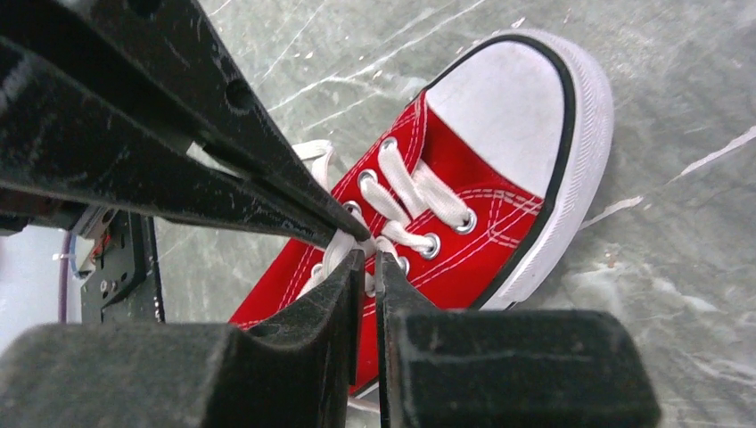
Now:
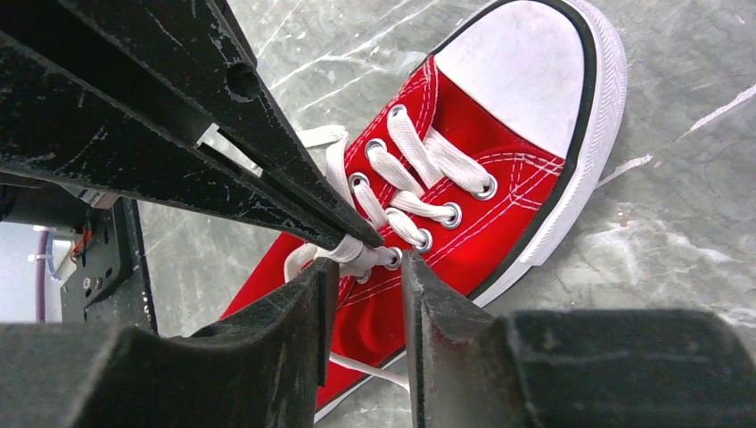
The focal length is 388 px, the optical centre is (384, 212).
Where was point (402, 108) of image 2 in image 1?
[393, 141]
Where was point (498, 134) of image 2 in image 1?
[480, 170]
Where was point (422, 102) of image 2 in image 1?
[411, 136]
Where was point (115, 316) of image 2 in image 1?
[129, 318]
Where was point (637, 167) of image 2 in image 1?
[627, 208]
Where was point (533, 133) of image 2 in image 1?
[513, 171]
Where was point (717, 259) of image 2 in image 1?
[701, 308]
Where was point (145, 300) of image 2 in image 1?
[156, 305]
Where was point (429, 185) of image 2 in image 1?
[414, 216]
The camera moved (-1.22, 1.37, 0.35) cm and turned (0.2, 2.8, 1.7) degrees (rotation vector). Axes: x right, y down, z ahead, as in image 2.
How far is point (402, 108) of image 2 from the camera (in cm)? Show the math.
Same point in image 1: (393, 141)
Lens distortion: small
Without the rotation = (393, 141) rotated by (-0.2, -2.8, -1.7) degrees = (372, 142)
Disparity in y = 142 - 108 = 34 px
Pixels from centre = 142 - 212 = -70 px
Depth = (focal length * move down - pixels from centre * move ahead) / disparity = (388 * 1.37 - (-70) * 0.35) / 34 = (531.56 - (-24.5)) / 34 = 556.06 / 34 = 16.4 cm
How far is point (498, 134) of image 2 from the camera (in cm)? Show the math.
Same point in image 1: (480, 170)
Lens distortion: small
Without the rotation = (480, 170) rotated by (-0.2, -2.8, -1.7) degrees = (459, 169)
Disparity in x = 459 - 498 = -39 px
Pixels from centre = 459 - 384 = 75 px
Depth = (focal length * move right - pixels from centre * move ahead) / disparity = (388 * (-1.22) - 75 * 0.35) / (-39) = (-473.36 - 26.25) / (-39) = -499.61 / (-39) = 12.8 cm
